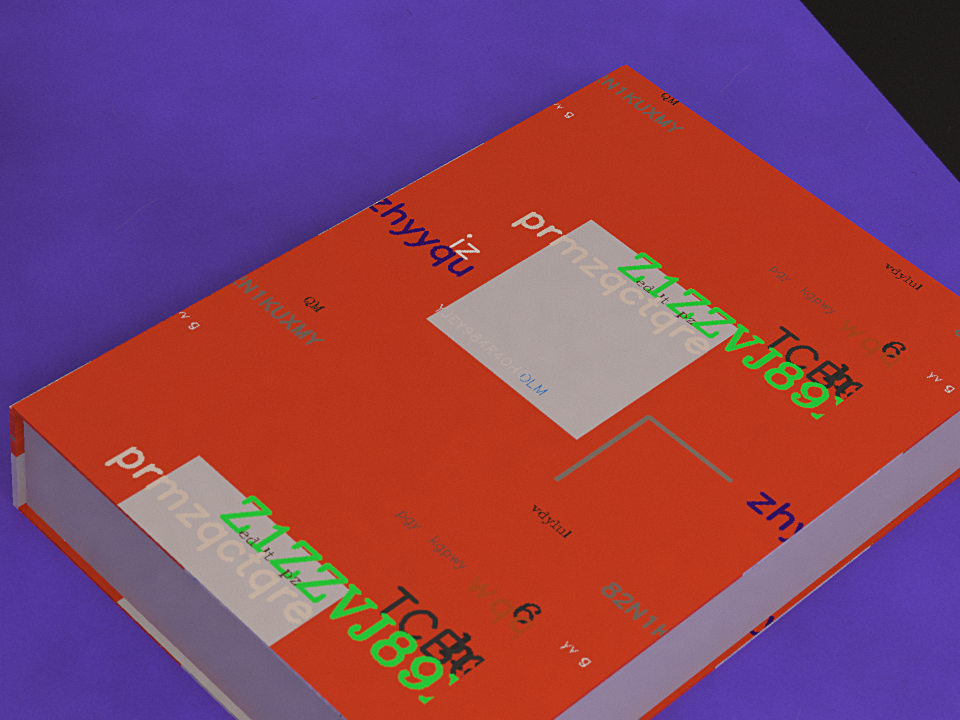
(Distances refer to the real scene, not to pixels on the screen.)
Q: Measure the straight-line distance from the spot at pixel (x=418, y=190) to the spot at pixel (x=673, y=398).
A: About 8.8 centimetres.
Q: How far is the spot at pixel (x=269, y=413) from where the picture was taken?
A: About 52.8 centimetres.
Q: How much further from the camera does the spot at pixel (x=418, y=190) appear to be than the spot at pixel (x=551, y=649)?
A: About 9.6 centimetres.
